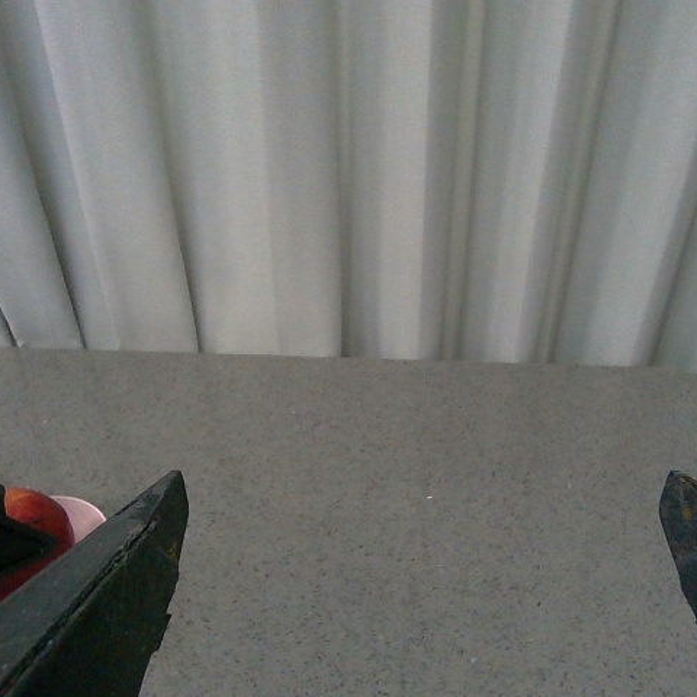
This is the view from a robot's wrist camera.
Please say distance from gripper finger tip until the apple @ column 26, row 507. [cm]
It measures 36.6 cm.
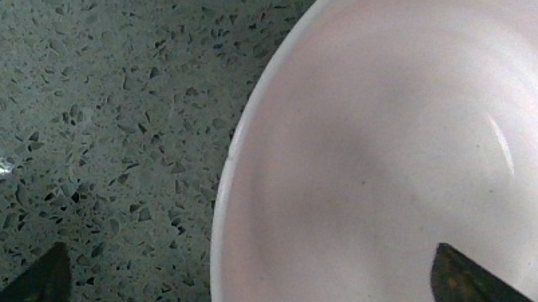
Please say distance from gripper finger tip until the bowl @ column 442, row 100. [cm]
It measures 6.8 cm.
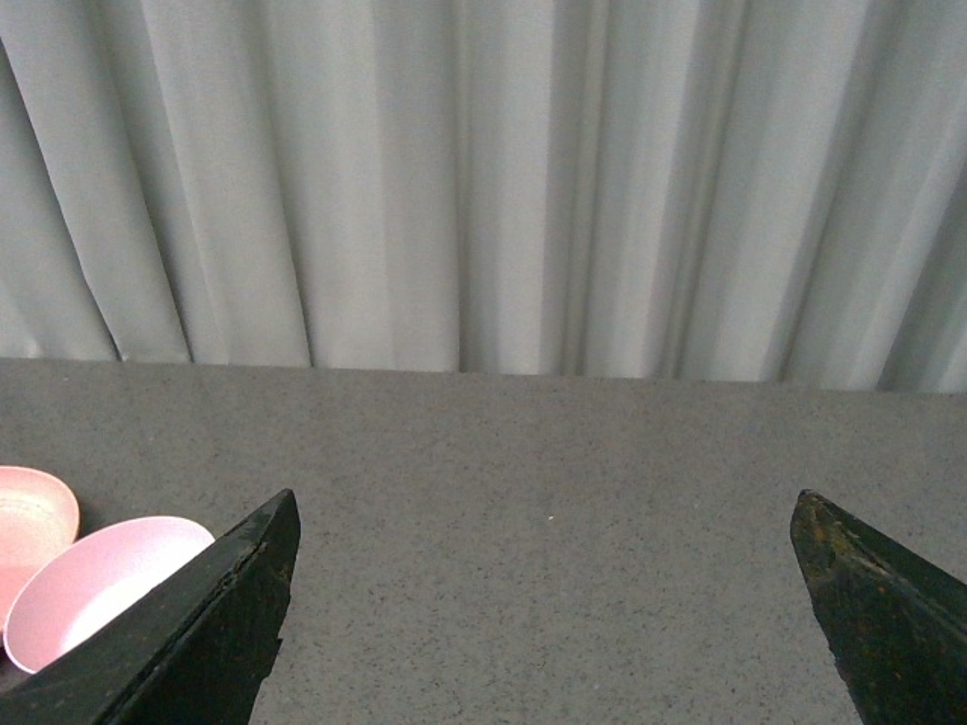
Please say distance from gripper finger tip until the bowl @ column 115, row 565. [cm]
It measures 43.4 cm.
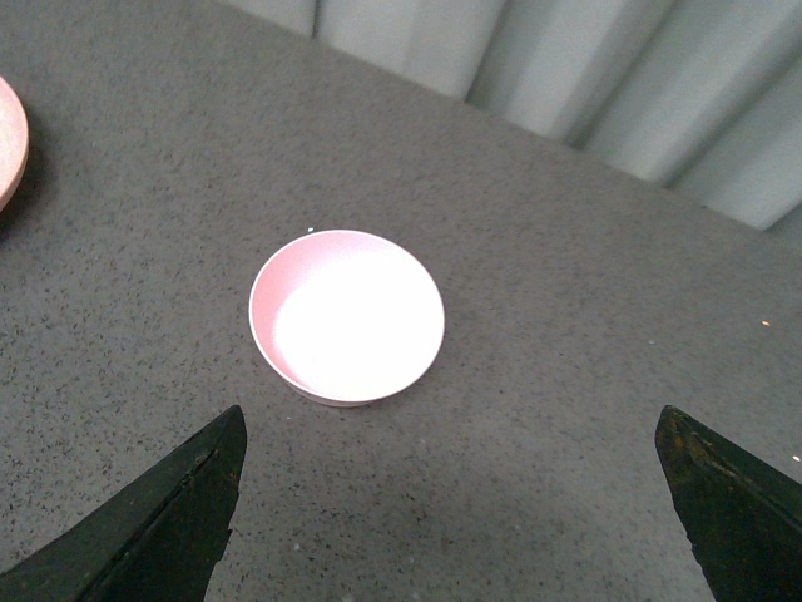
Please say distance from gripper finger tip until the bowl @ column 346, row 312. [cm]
It measures 26.8 cm.
